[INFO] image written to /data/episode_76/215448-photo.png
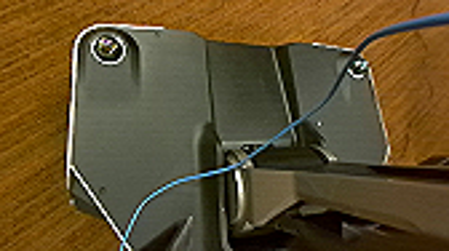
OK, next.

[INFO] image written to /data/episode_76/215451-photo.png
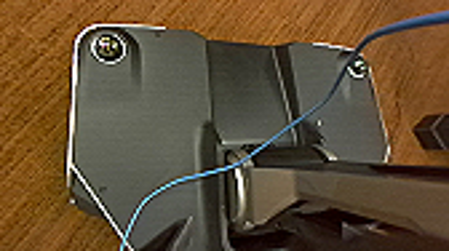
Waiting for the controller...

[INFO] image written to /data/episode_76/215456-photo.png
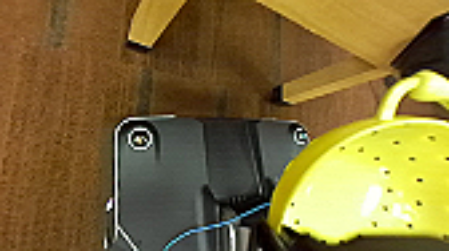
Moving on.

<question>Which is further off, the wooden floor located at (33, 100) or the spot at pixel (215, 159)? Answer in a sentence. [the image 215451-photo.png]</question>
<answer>Between the wooden floor located at (33, 100) and the spot at pixel (215, 159), the greater distance from the camera belongs to the wooden floor located at (33, 100).</answer>
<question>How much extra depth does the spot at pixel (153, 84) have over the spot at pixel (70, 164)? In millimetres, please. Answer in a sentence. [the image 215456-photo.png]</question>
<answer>From the camera, the spot at pixel (153, 84) is more distant than the spot at pixel (70, 164) by 147 mm.</answer>
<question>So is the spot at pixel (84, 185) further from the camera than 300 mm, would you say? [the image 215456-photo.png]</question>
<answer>Yes.</answer>
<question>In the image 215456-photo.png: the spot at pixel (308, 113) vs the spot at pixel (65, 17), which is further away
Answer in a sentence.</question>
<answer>Comparing the spot at pixel (65, 17) and the spot at pixel (308, 113), the more distant object is the spot at pixel (308, 113).</answer>
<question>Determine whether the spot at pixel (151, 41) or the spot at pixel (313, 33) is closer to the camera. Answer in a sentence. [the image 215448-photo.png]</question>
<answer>The nearer to the camera, of the spot at pixel (151, 41) and the spot at pixel (313, 33), is the spot at pixel (151, 41).</answer>
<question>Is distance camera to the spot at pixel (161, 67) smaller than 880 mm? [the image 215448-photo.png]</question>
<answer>Yes.</answer>
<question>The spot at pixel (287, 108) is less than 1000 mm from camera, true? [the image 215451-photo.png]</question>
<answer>Yes.</answer>
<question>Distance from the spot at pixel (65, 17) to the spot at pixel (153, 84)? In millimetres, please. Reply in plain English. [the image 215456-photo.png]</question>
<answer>Straight-line distance, the spot at pixel (153, 84) to the spot at pixel (65, 17): 334 mm.</answer>
